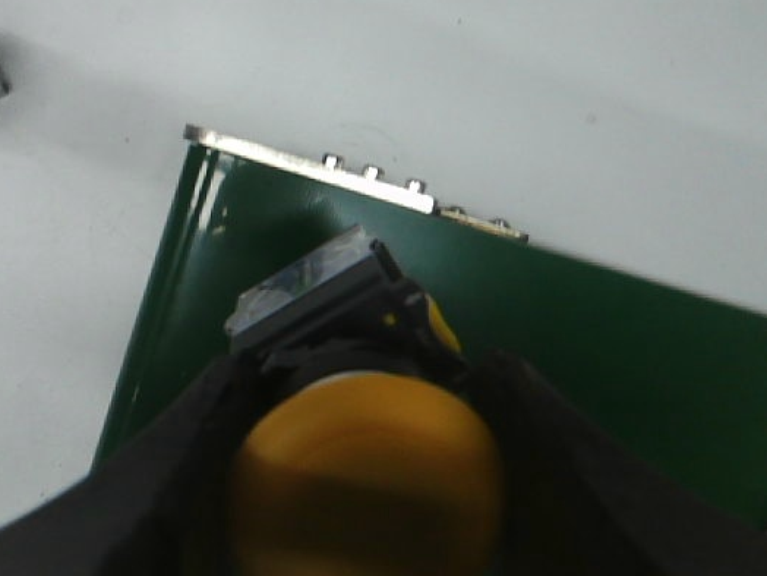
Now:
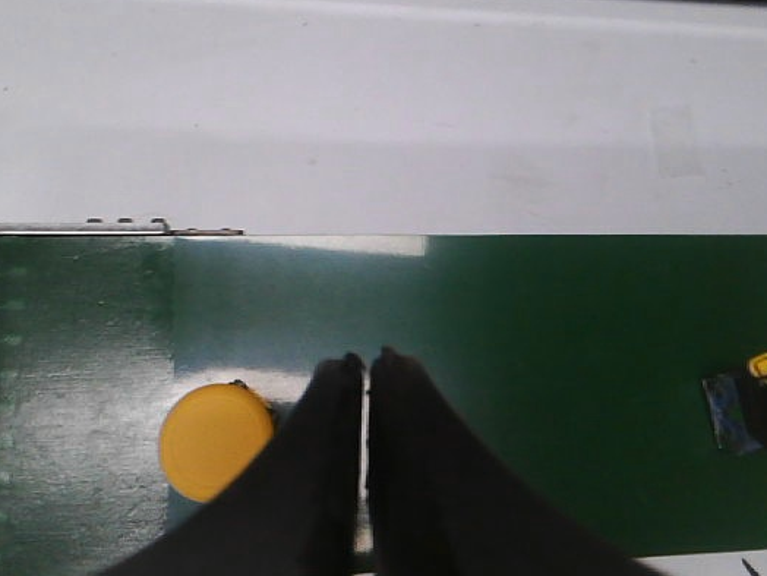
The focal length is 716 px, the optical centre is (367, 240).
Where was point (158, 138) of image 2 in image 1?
[407, 22]
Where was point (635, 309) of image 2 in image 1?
out of view
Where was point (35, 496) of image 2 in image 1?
hidden
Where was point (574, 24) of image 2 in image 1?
out of view
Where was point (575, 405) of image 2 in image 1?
out of view
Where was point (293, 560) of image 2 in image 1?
on the gripper
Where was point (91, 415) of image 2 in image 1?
hidden
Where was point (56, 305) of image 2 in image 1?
[263, 267]
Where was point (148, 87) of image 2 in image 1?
out of view
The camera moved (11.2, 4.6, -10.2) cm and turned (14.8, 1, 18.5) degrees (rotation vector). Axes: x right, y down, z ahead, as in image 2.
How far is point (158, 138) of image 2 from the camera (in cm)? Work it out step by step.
In image 1: (407, 22)
Lens distortion: small
Without the rotation = (407, 22) rotated by (-14.8, -1, -18.5) degrees = (354, 211)
Disparity in x = 354 - 158 = 196 px
Pixels from centre = 354 - 367 = -13 px
Depth = (focal length × move right - pixels from centre × move ahead) / disparity = (716 × 11.2 - (-13) × (-10.2)) / 196 = (8019.2 - 132.6) / 196 = 7886.6 / 196 = 40.2 cm
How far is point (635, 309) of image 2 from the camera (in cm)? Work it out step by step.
In image 1: out of view, so can't triangulate
Depth by eye ≈ 34.3 cm
